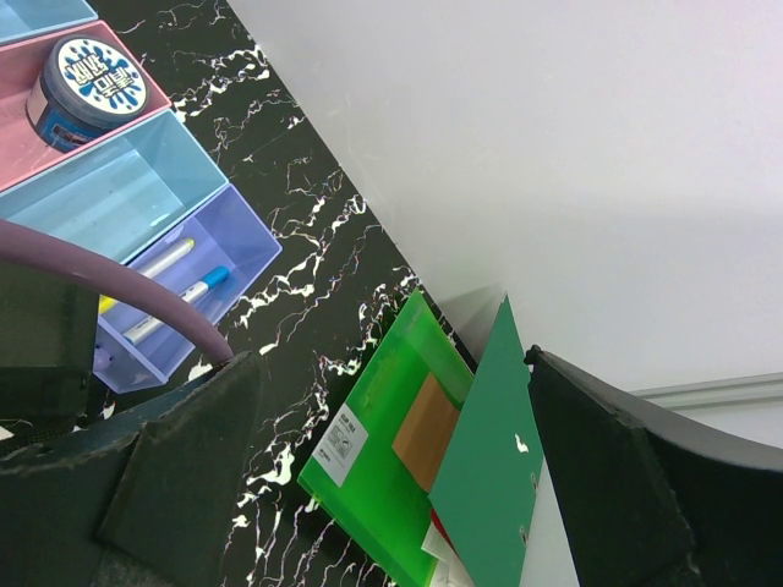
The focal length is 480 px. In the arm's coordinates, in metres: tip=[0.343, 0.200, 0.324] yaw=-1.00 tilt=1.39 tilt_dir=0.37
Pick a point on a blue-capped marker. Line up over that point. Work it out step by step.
Blue-capped marker: at (218, 274)
Spot straight below the gripper: (70, 450)
Gap right in the image ≈ 0.080 m
Gap up in the image ≈ 0.166 m
Image right, in the arm's axes = (cos(yaw), sin(yaw)) = (cos(-1.00), sin(-1.00)) = (0.540, -0.841)
Image up, in the arm's axes = (-sin(yaw), cos(yaw)) = (0.841, 0.540)
Move = gap right · image right + gap up · image up = 0.080 · (0.540, -0.841) + 0.166 · (0.841, 0.540) = (0.183, 0.022) m
Target = tip + move = (0.343, 0.200) + (0.183, 0.022) = (0.526, 0.222) m
Length of the move = √(0.183² + 0.022²) = 0.184 m
Lined up to begin with (within 0.02 m)? 0.184 ≥ 0.02, so no
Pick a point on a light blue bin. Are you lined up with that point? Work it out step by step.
Light blue bin: at (113, 198)
Spot straight below the gripper: (70, 450)
Gap right in the image ≈ -0.020 m (measured in the arm's xy plane; from this camera angle, the point appears right of the landing spot)
Gap up in the image ≈ 0.202 m
Image right, in the arm's axes = (cos(yaw), sin(yaw)) = (cos(-1.00), sin(-1.00)) = (0.540, -0.841)
Image up, in the arm's axes = (-sin(yaw), cos(yaw)) = (0.841, 0.540)
Move = gap right · image right + gap up · image up = -0.020 · (0.540, -0.841) + 0.202 · (0.841, 0.540) = (0.159, 0.126) m
Target = tip + move = (0.343, 0.200) + (0.159, 0.126) = (0.502, 0.326) m
Length of the move = √(0.159² + 0.126²) = 0.203 m
Lined up (within 0.02 m)? 0.203 ≥ 0.02, so no
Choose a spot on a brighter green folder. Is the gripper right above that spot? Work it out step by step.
Brighter green folder: at (382, 508)
Spot straight below the gripper: (70, 450)
Gap right in the image ≈ 0.322 m
Gap up in the image ≈ -0.034 m
Image right, in the arm's axes = (cos(yaw), sin(yaw)) = (cos(-1.00), sin(-1.00)) = (0.540, -0.841)
Image up, in the arm's axes = (-sin(yaw), cos(yaw)) = (0.841, 0.540)
Move = gap right · image right + gap up · image up = 0.322 · (0.540, -0.841) + (-0.034) · (0.841, 0.540) = (0.145, -0.289) m
Target = tip + move = (0.343, 0.200) + (0.145, -0.289) = (0.488, -0.089) m
Length of the move = √(0.145² + (-0.289)²) = 0.323 m
Lined up (within 0.02 m)? 0.323 ≥ 0.02, so no
